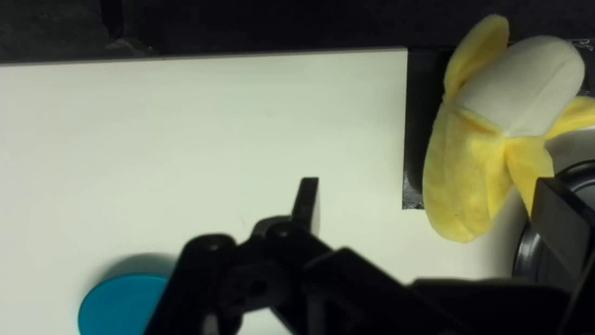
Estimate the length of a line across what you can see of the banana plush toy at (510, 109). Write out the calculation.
True size ≈ 11.0 cm
Opposite edges: (426, 213), (566, 41)
Apparent size = √((566 - 426)² + (213 - 41)²) = 222 px
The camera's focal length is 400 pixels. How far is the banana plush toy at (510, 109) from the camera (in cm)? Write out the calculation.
Depth = focal length · true size / apparent size = 400 · 11.0 / 222 = 19.8 cm
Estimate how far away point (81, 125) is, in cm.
25.6
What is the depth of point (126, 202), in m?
0.272
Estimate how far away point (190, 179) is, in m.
0.268
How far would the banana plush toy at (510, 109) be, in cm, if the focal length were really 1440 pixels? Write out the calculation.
Depth = focal length · true size / apparent size = 1440 · 11.0 / 222 = 71.4 cm
